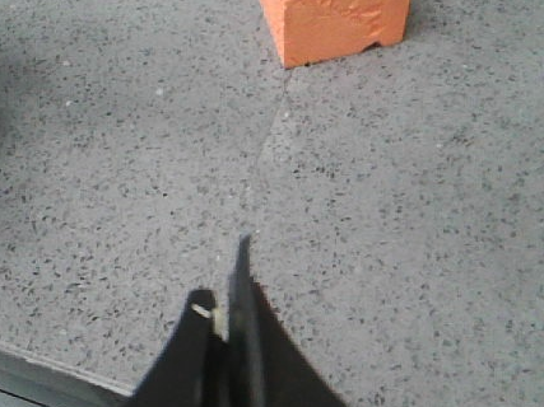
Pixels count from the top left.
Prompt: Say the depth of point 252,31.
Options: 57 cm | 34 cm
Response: 34 cm

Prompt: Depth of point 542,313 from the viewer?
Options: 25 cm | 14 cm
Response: 25 cm

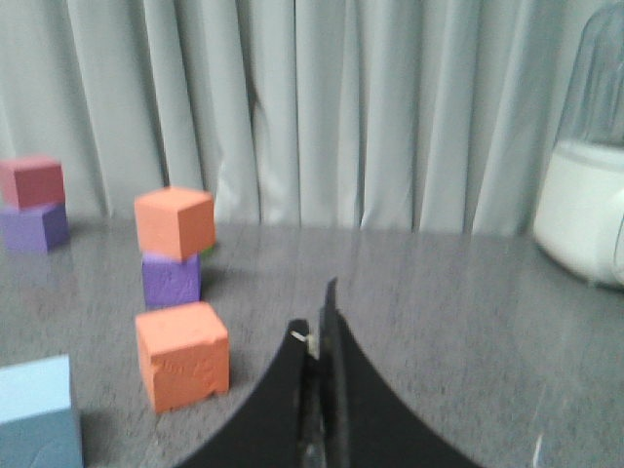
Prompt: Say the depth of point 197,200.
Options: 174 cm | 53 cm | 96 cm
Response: 53 cm

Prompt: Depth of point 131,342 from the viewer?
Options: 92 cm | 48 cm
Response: 48 cm

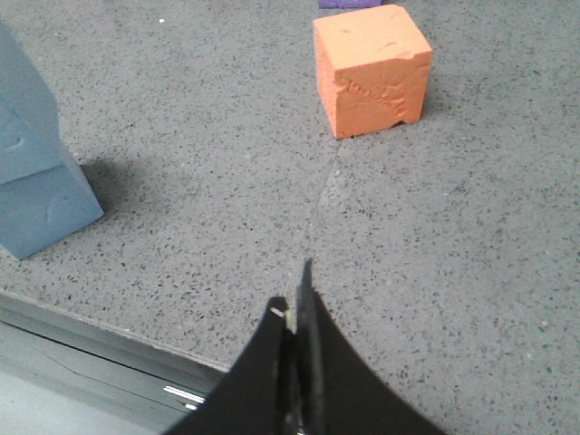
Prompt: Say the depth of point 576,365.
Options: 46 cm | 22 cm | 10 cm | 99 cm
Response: 22 cm

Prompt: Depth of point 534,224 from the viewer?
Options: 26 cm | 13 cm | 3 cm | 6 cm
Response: 26 cm

